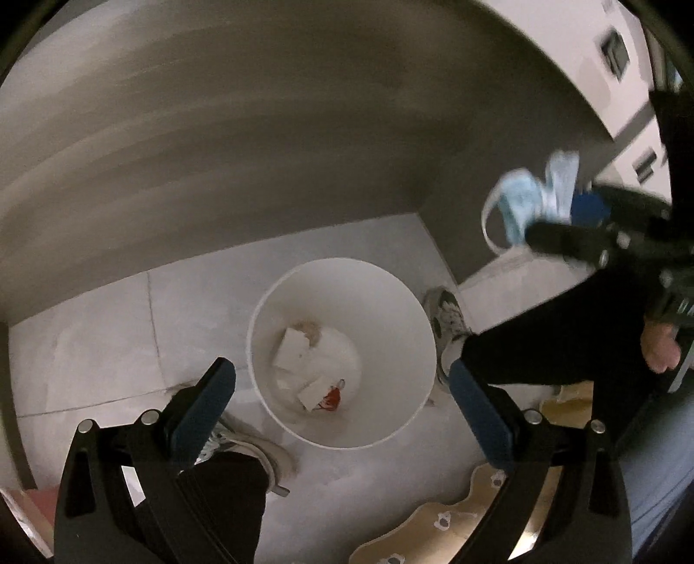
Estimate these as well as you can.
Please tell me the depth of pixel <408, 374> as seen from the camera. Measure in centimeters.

38.7 centimeters

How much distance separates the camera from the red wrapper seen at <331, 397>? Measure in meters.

0.520 meters

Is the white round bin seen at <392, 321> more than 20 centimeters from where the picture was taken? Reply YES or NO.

YES

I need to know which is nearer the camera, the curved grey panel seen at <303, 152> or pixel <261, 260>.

the curved grey panel seen at <303, 152>

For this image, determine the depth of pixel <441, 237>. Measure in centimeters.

74.2 centimeters

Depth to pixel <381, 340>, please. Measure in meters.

0.478 meters

